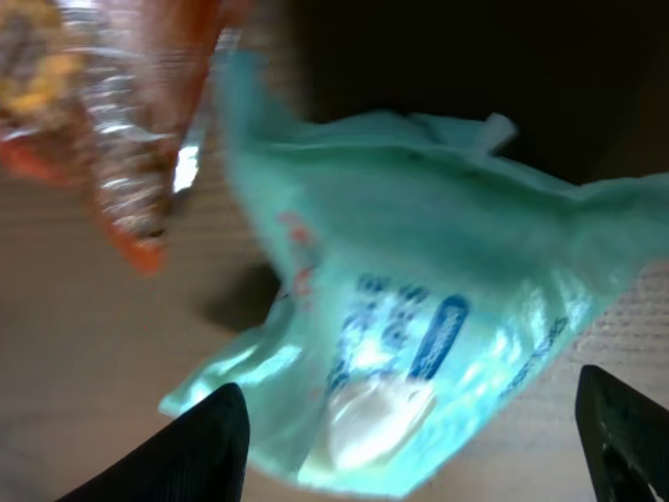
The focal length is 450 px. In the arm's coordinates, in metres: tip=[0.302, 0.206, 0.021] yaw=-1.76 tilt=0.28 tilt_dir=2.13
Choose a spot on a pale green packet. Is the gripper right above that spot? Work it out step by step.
Pale green packet: pixel (453, 258)
Going straight down, the gripper lands at: (397, 415)
Gap right in the image ≈ 0.008 m
Gap up in the image ≈ 0.037 m
Image right, in the arm's axes = (cos(yaw), sin(yaw)) = (cos(-1.76), sin(-1.76)) = (-0.188, -0.982)
Image up, in the arm's axes = (-sin(yaw), cos(yaw)) = (0.982, -0.188)
Move = gap right × image right + gap up × image up = 0.008 × (-0.188, -0.982) + 0.037 × (0.982, -0.188) = (0.035, -0.015) m
Goal = tip + move = (0.302, 0.206) + (0.035, -0.015) = (0.337, 0.191) m
Distance to move = √(0.035² + (-0.015)²) = 0.038 m
Lined up (within 0.02 m)? 0.038 ≥ 0.02, so no
